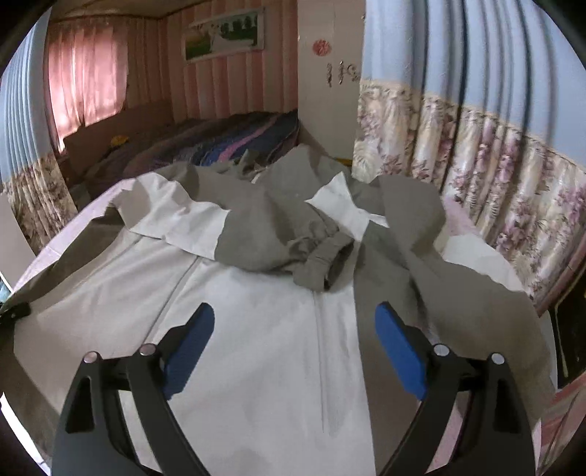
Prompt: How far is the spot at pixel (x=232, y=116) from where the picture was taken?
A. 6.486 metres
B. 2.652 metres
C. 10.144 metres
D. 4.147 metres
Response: B. 2.652 metres

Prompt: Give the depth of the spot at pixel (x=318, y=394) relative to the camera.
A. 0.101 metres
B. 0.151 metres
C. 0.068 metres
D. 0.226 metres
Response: B. 0.151 metres

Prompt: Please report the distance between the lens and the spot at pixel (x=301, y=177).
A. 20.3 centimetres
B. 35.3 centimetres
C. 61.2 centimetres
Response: B. 35.3 centimetres

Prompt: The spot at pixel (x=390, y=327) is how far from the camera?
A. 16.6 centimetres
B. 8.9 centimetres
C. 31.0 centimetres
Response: B. 8.9 centimetres

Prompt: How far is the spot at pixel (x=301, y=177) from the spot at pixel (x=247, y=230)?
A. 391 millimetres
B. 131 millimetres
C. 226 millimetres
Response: B. 131 millimetres

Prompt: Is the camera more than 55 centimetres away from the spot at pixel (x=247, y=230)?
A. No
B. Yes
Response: A. No

